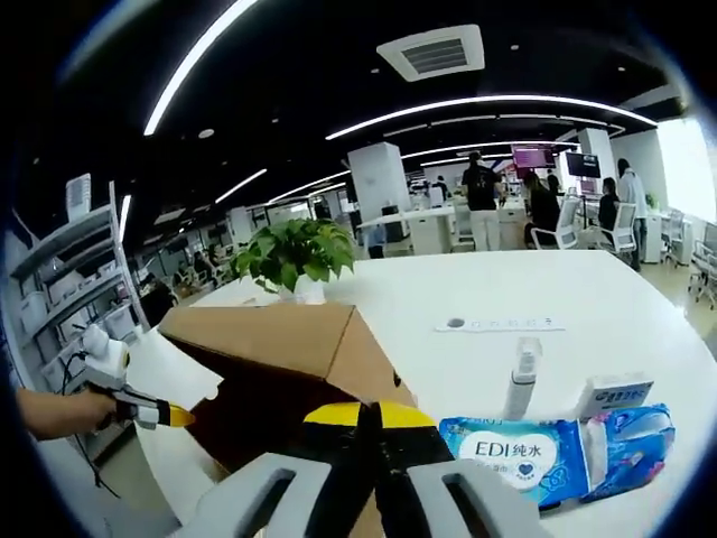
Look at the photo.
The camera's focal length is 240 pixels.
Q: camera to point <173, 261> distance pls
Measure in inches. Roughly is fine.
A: Around 182 inches.
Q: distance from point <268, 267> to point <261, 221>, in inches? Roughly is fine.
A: Around 224 inches.
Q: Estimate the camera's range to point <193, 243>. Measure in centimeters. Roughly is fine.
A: Around 505 centimeters.
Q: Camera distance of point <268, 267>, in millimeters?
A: Around 617 millimeters.
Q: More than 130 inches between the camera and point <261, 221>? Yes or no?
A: Yes.
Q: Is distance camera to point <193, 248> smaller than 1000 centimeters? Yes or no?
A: Yes.
